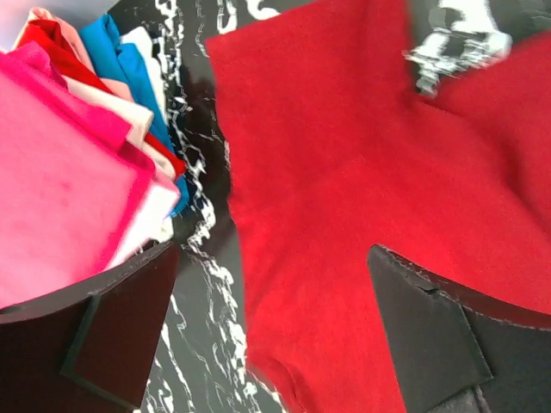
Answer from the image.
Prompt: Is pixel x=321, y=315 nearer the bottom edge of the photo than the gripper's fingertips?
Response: Yes.

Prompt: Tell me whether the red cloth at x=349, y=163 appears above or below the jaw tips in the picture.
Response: In the picture, the red cloth at x=349, y=163 is above the jaw tips.

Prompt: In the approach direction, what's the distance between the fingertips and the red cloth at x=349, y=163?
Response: It's 13.5 cm.

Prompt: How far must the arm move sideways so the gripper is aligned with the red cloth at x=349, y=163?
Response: Close to 6.3 cm to the right.

